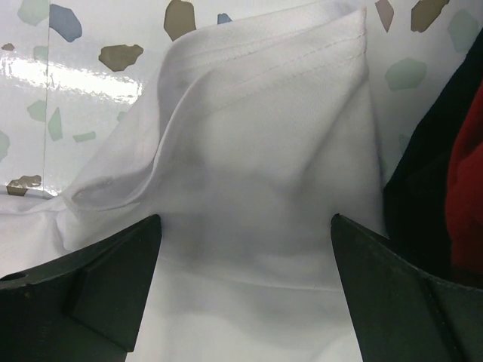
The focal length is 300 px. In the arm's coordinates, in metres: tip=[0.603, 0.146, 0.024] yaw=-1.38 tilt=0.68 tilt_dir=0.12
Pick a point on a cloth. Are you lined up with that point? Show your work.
Cloth: pixel (247, 143)
Where the gripper would land if lowered straight down: (244, 219)
Gap right in the image ≈ 0.001 m
Gap up in the image ≈ 0.038 m
Image right, in the arm's axes = (cos(yaw), sin(yaw)) = (cos(-1.38), sin(-1.38)) = (0.190, -0.982)
Image up, in the arm's axes = (-sin(yaw), cos(yaw)) = (0.982, 0.190)
Move = gap right * image right + gap up * image up = 0.001 * (0.190, -0.982) + 0.038 * (0.982, 0.190) = (0.038, 0.006) m
Goal = tip + move = (0.603, 0.146) + (0.038, 0.006) = (0.641, 0.152) m
Distance to move = sqrt(0.038^2 + 0.006^2) = 0.038 m
Lined up (within 0.02 m)? 0.038 >= 0.02, so no
